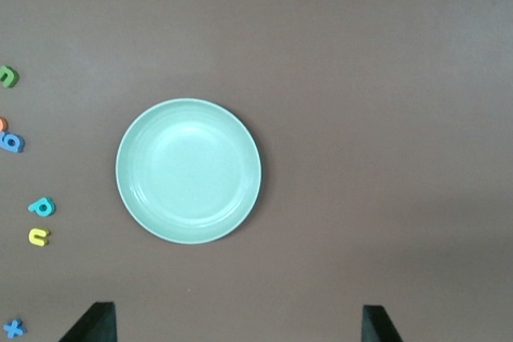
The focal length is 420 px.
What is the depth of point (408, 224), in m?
0.591
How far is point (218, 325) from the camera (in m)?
0.617
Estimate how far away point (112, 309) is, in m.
0.158
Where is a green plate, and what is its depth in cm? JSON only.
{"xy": [187, 155], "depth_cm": 58.3}
